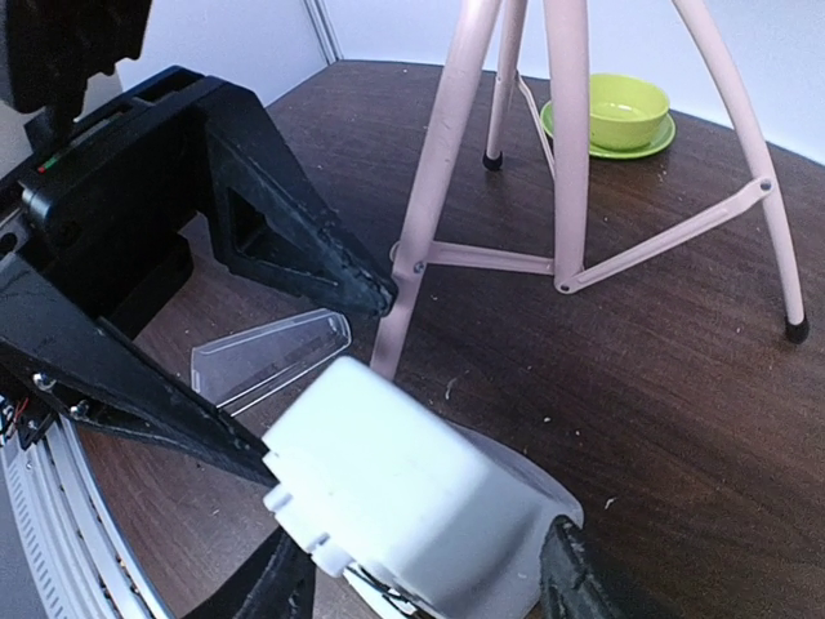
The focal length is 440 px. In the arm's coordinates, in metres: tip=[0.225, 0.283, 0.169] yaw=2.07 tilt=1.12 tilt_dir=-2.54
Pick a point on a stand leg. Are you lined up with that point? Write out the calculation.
Stand leg: pixel (473, 32)
Where the gripper would land, going straight down: (426, 540)
Gap right in the image ≈ 0.033 m
Gap up in the image ≈ 0.136 m
Image right, in the arm's axes = (cos(yaw), sin(yaw)) = (cos(2.07), sin(2.07)) = (-0.479, 0.878)
Image up, in the arm's axes = (-sin(yaw), cos(yaw)) = (-0.878, -0.479)
Move = gap right × image right + gap up × image up = 0.033 × (-0.479, 0.878) + 0.136 × (-0.878, -0.479) = (-0.135, -0.036) m
Goal = tip + move = (0.225, 0.283) + (-0.135, -0.036) = (0.090, 0.247) m
Length of the move = √((-0.135)² + (-0.036)²) = 0.140 m
Lined up (within 0.02 m)? 0.140 ≥ 0.02, so no
